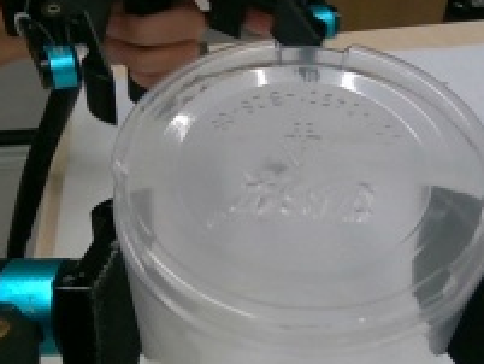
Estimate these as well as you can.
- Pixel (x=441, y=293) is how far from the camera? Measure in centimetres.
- 7.1 centimetres.
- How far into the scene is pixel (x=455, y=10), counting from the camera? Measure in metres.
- 2.051 metres.
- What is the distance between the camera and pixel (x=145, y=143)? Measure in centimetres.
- 8.8 centimetres.
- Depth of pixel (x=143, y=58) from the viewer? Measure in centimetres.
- 27.9 centimetres.
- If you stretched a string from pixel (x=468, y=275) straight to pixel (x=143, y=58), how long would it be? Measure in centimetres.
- 23.6 centimetres.
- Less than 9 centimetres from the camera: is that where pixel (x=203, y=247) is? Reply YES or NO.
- YES.
